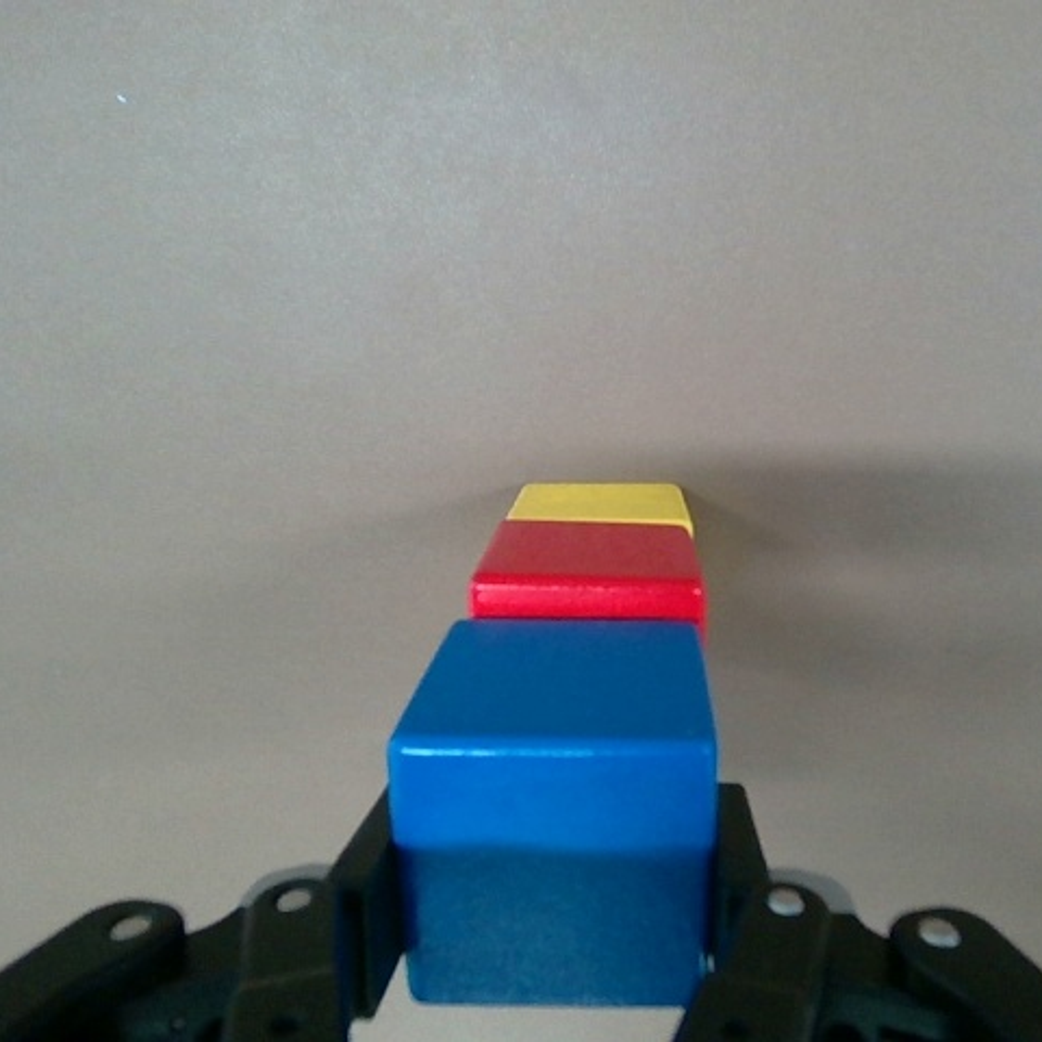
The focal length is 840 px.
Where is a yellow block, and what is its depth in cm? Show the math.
Location: (602, 504)
Opposite edges: (519, 494), (688, 510)
Size in pixels = sqrt((688 - 519)^2 + (510 - 494)^2) = 170 px
Real size: about 5.1 cm
Depth = focal length * real size / size in pixels = 840 * 5.1 / 170 = 25.2 cm
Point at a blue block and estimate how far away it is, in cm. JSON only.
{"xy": [550, 808], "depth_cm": 12.4}
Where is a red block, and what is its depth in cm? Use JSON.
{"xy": [589, 574], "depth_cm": 17.5}
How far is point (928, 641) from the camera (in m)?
0.280
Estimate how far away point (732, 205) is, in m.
0.245
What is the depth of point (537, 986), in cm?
13.1
